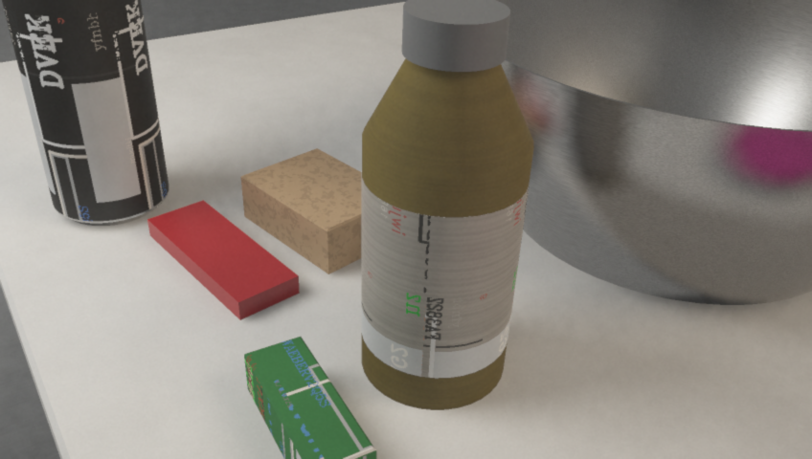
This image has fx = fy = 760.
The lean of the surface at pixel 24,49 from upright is 0°.
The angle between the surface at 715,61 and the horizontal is 72°.
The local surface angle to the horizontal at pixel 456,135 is 63°.
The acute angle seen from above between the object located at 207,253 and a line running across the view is 48°.
